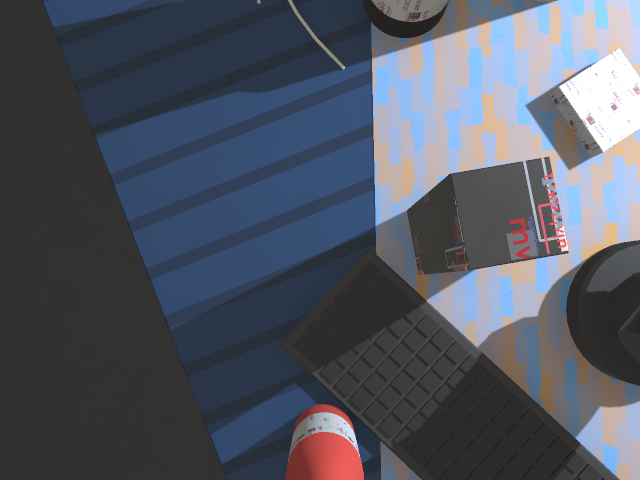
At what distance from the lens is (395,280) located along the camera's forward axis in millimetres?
605

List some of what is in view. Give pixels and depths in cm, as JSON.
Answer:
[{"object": "box", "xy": [601, 103], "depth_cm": 60.4}]

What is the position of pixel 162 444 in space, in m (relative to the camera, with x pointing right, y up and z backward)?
(-0.309, -0.402, -1.212)

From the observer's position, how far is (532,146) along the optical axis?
0.628 meters

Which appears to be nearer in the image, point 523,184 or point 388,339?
point 523,184

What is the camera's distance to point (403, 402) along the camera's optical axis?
0.594 metres

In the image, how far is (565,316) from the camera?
0.616 m

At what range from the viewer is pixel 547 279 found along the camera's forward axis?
0.618 m

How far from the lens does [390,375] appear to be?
0.596 metres

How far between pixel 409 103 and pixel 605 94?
19.0cm

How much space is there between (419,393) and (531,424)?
0.111 m

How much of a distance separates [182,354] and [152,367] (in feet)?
2.143

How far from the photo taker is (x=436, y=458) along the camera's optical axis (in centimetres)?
59.0

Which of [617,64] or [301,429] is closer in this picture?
[301,429]

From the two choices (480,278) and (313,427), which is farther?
(480,278)

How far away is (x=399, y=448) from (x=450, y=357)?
100 mm

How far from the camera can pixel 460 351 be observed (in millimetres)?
597

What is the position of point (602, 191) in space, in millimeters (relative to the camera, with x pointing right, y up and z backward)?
(286, 49, -625)
